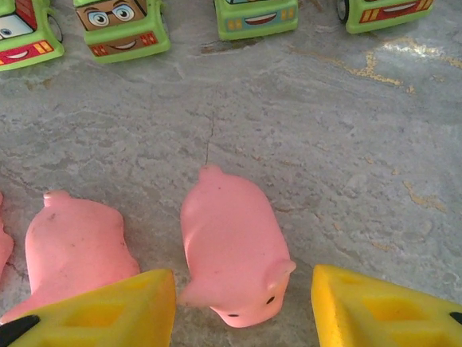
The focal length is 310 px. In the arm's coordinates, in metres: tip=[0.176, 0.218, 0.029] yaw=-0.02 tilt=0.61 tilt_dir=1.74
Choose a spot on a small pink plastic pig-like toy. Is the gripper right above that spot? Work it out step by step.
Small pink plastic pig-like toy: at (231, 251)
Going straight down, the gripper lands at: (243, 281)
Offset right in the picture ≈ -0.001 m
Offset up in the picture ≈ 0.010 m
Picture right, in the arm's axes = (cos(yaw), sin(yaw)) = (cos(-0.02), sin(-0.02)) = (1.000, -0.020)
Picture up, in the arm's axes = (-sin(yaw), cos(yaw)) = (0.020, 1.000)
Move = offset right × picture right + offset up × picture up = -0.001 × (1.000, -0.020) + 0.010 × (0.020, 1.000) = (-0.001, 0.010) m
Target = tip + move = (0.176, 0.218) + (-0.001, 0.010) = (0.175, 0.228) m
Length of the move = √((-0.001)² + 0.010²) = 0.010 m
Lined up (within 0.02 m)? 0.010 < 0.02, so yes
